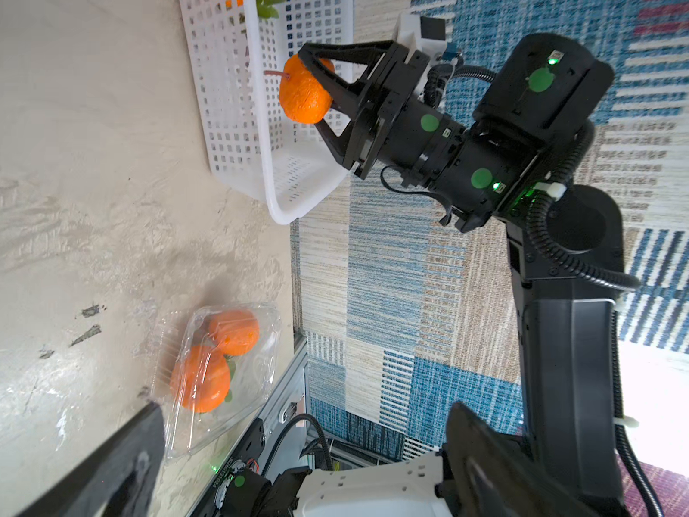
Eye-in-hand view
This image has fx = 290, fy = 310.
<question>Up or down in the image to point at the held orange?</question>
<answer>Up.</answer>
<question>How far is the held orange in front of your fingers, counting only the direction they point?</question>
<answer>251 millimetres.</answer>
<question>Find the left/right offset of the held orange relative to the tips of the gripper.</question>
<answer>Left by 3 millimetres.</answer>
